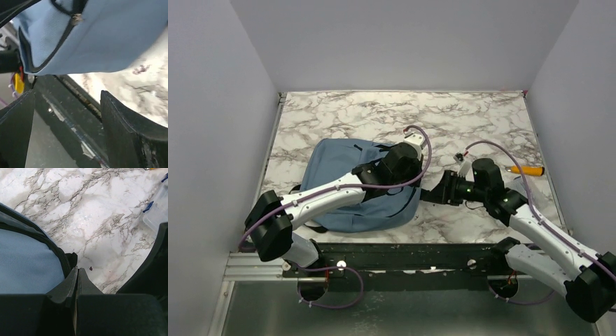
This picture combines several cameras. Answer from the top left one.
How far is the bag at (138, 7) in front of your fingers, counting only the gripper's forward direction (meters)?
0.072 meters
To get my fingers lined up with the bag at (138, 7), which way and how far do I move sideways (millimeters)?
right 63 millimeters
